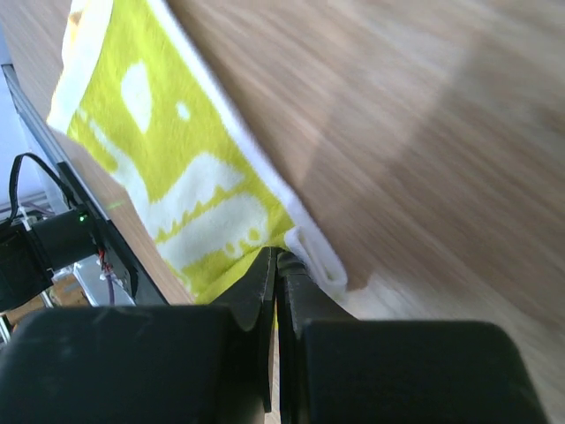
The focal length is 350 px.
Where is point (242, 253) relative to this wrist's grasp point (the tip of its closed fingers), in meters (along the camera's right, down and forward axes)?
(-0.017, 0.002, 0.018)

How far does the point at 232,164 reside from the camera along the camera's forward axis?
0.149 meters

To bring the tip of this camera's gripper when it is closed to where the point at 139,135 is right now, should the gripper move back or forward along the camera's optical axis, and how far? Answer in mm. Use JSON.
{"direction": "forward", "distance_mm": 50}

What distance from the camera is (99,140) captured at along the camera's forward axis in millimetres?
232

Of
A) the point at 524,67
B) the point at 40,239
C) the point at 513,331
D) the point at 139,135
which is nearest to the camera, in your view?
the point at 524,67

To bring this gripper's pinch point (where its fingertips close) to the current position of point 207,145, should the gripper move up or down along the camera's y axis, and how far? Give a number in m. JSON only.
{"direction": "up", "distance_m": 0.048}

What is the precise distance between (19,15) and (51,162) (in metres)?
0.229

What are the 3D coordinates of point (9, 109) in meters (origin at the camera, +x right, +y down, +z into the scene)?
(-0.461, -0.170, 0.574)

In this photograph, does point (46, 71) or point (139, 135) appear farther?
point (46, 71)

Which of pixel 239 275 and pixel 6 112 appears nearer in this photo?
pixel 239 275

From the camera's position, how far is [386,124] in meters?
0.100

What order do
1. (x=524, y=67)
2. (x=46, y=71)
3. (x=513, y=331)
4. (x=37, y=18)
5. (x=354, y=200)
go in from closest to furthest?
(x=524, y=67) → (x=513, y=331) → (x=354, y=200) → (x=37, y=18) → (x=46, y=71)

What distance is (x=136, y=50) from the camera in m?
0.171

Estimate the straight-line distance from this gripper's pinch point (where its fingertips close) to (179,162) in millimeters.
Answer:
72

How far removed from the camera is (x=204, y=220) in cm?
17.9

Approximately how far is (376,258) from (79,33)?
0.669 ft

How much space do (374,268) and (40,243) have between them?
40.0cm

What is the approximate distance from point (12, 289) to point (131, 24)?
12.89 inches

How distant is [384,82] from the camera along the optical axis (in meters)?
0.095

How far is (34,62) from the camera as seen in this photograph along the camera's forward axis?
37.3 cm

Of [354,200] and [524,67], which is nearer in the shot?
[524,67]

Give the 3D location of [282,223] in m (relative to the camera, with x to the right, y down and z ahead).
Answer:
(0.000, 0.005, 0.140)

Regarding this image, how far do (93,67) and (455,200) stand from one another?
210 mm

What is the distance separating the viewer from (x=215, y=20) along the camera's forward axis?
135mm

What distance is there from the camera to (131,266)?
0.396m

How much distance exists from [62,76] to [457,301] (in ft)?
0.844

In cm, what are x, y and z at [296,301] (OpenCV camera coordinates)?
(0.3, 2.2, 8.6)
